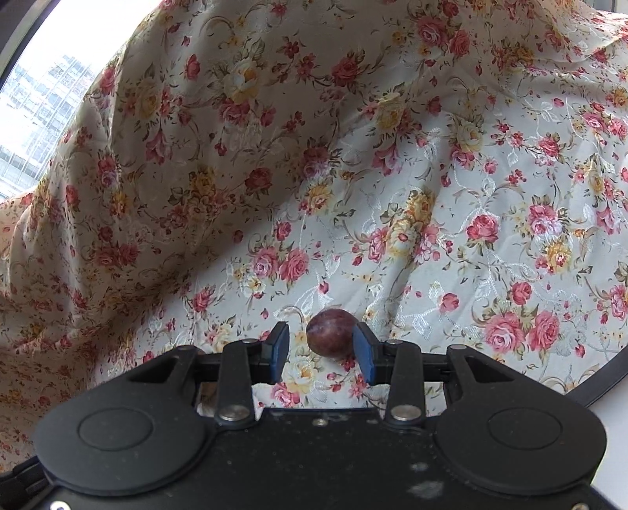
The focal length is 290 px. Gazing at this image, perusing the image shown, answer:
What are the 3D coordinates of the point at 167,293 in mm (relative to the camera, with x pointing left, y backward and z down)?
(179, -304, 41)

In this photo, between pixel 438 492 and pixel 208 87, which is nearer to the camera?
pixel 438 492

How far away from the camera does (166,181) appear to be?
21.0 cm

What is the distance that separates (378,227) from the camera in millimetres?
227

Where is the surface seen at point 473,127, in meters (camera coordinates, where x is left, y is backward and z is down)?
(-0.136, -0.220, -0.118)

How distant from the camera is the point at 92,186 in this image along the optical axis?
0.643 ft

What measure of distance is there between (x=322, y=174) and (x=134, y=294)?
26.7cm

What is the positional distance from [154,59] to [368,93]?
16.8cm

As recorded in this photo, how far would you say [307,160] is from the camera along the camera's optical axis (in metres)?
0.238

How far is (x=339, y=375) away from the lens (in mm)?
204

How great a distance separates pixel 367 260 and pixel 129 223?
213 mm

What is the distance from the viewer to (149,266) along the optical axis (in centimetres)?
27.8

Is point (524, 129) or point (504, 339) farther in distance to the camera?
point (524, 129)

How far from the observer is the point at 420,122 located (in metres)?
0.216

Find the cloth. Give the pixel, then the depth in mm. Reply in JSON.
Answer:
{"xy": [451, 220], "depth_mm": 209}

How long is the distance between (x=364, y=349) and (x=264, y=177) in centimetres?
18.5

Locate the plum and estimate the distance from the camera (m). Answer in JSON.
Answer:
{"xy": [333, 332], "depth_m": 0.188}

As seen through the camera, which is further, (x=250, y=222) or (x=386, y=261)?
(x=250, y=222)

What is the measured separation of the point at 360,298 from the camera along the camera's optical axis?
215mm
